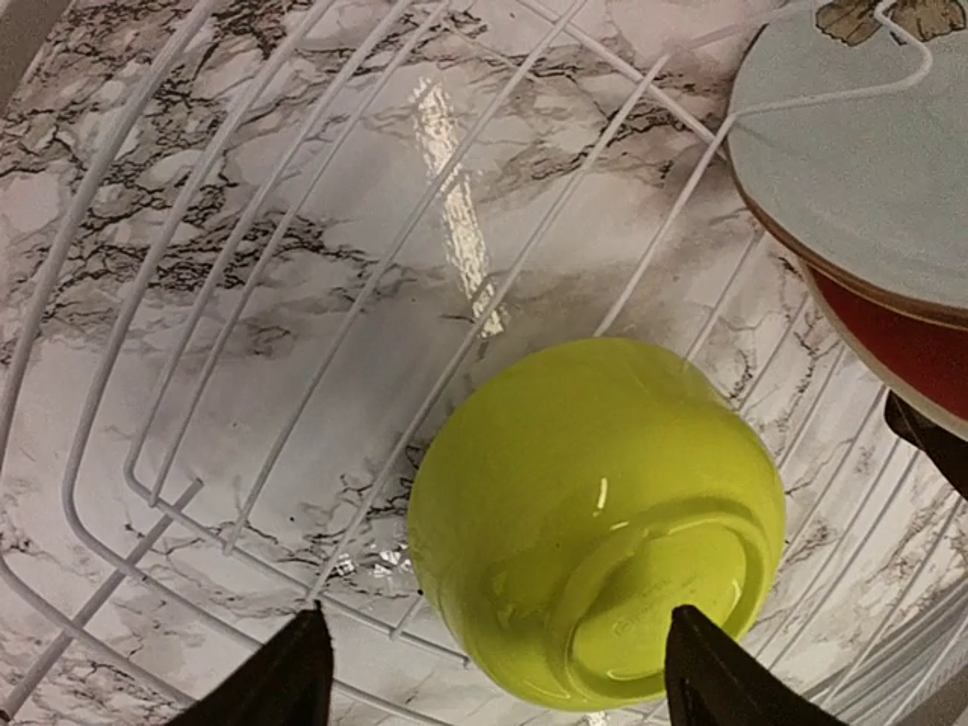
What's the sideways correction so the jaws line up with the lime-green bowl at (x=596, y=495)? Answer: 20 mm right
gripper pushed 8 mm where it points... still short of the lime-green bowl? Write 1 for yes and 0 for no. Answer: 1
In the wrist camera image, does the gripper need to move up or down to point straight at the lime-green bowl? Answer: up
